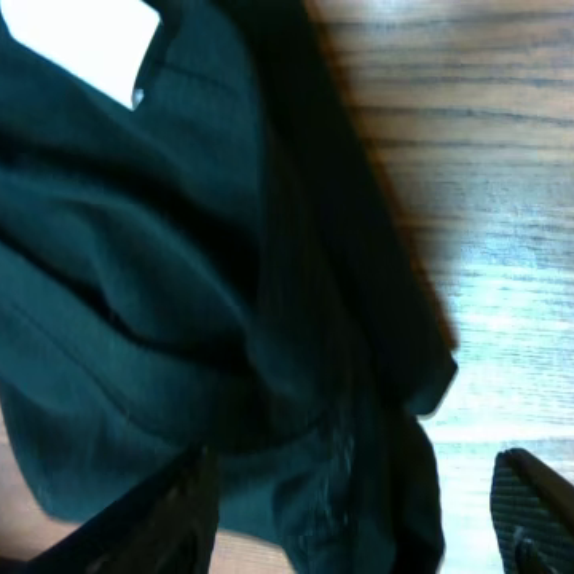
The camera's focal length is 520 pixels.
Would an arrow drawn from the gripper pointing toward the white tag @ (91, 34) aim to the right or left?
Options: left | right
left
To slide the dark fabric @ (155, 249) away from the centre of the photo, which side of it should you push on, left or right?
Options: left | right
right
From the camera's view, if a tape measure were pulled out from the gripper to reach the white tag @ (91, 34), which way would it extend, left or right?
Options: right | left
left
